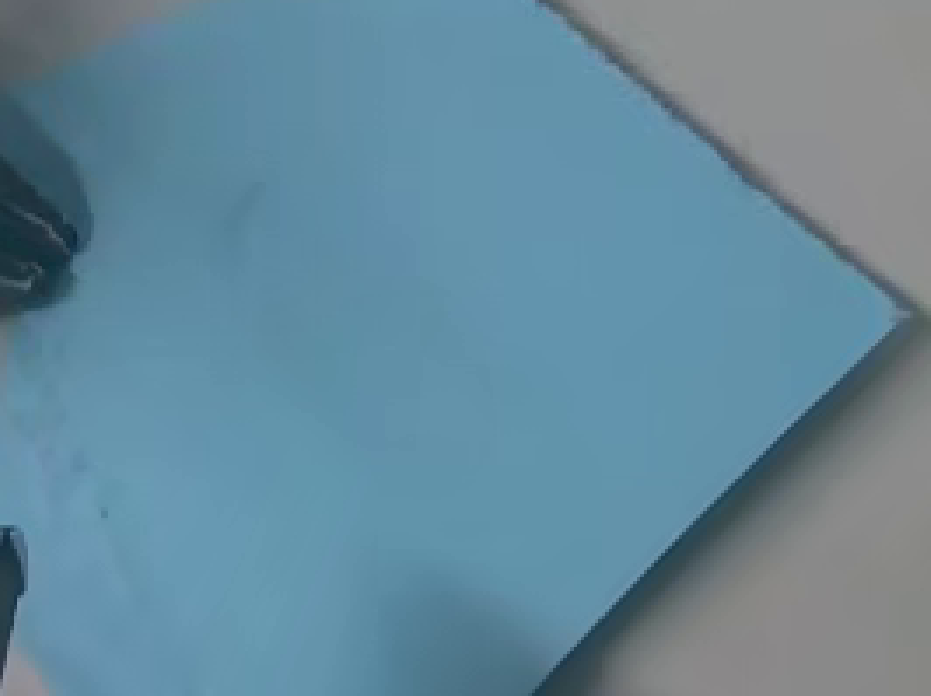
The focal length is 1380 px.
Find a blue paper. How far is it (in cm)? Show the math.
Location: (428, 327)
Edges: (50, 676), (593, 54)
Span in pixels = sqrt((593 - 50)^2 + (676 - 54)^2) = 826 px
True span: about 9.3 cm
Distance = focal length * true span / span in pixels = 1380 * 9.3 / 826 = 15.5 cm
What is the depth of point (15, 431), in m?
0.180
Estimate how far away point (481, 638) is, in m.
0.128
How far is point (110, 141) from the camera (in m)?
0.188
